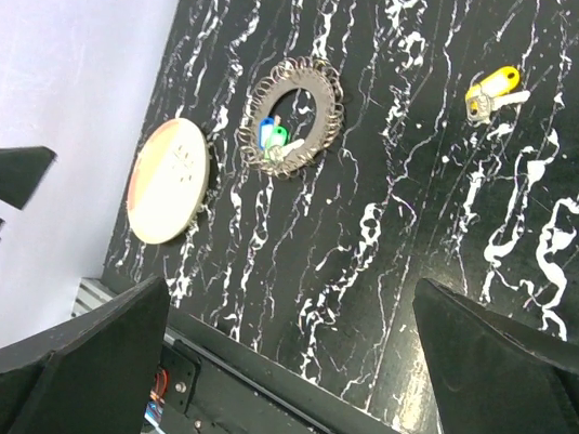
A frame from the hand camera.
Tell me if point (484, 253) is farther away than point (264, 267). no
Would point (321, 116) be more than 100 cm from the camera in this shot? no
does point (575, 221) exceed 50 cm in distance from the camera no
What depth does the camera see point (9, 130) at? 71.1 cm
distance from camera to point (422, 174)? 41.7 cm
